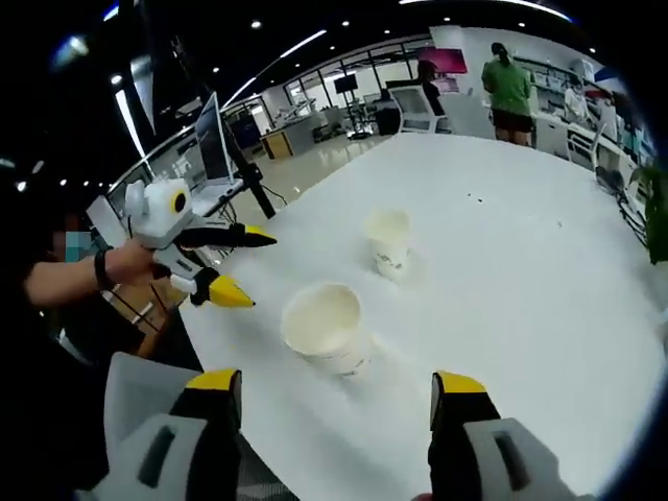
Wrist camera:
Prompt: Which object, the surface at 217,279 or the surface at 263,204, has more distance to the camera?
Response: The surface at 263,204

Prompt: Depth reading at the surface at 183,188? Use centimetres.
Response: 19.5 centimeters

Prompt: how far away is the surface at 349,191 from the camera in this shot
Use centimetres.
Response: 59.2 centimeters

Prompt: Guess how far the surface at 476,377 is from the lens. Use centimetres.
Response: 18.7 centimeters

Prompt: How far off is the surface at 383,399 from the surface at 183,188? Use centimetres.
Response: 33.0 centimeters

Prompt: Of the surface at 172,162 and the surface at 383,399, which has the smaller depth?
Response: The surface at 383,399

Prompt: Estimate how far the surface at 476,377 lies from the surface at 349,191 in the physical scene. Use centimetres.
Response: 54.0 centimeters

